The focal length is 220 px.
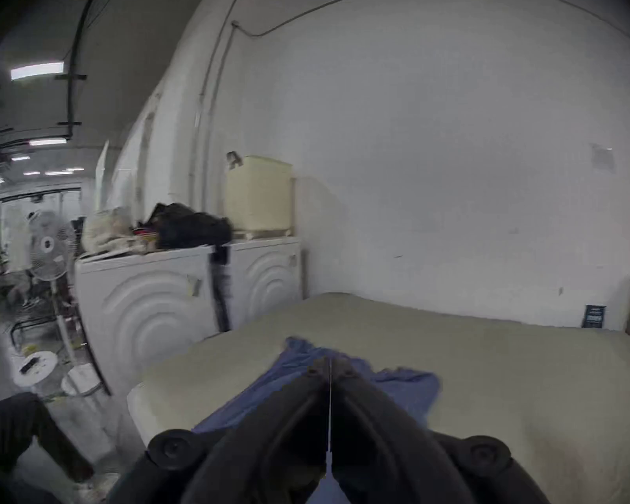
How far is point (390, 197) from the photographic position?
3.910ft

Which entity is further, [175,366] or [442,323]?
[442,323]

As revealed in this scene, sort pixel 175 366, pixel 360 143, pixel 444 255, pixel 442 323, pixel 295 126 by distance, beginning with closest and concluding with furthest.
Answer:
1. pixel 175 366
2. pixel 442 323
3. pixel 444 255
4. pixel 360 143
5. pixel 295 126

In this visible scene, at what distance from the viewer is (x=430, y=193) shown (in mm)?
1065

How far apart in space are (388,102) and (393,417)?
1.495 m

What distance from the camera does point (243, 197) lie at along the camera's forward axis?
4.061ft

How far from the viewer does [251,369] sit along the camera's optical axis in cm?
58.6

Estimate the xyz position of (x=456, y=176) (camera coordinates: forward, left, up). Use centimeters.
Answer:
(97.4, -73.3, 41.0)

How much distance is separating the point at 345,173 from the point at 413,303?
34.77 inches

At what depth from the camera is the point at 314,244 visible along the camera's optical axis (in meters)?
1.512

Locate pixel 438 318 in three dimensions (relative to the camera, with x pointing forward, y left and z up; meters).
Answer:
(0.950, -0.603, -0.322)

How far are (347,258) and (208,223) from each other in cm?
83.5

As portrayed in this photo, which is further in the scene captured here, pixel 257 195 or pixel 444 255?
pixel 257 195

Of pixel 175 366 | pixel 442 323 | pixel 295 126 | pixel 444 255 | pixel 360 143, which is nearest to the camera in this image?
pixel 175 366

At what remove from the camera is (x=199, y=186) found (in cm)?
163.8

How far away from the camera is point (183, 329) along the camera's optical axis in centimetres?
75.2

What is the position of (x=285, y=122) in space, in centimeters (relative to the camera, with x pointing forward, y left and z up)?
(154.6, 24.1, 100.8)

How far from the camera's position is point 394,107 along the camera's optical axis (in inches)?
43.37

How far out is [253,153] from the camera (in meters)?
1.756

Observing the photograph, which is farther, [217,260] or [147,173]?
[147,173]

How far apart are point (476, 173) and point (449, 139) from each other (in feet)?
0.786

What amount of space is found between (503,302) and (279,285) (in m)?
1.253

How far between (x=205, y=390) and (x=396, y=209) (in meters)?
1.195
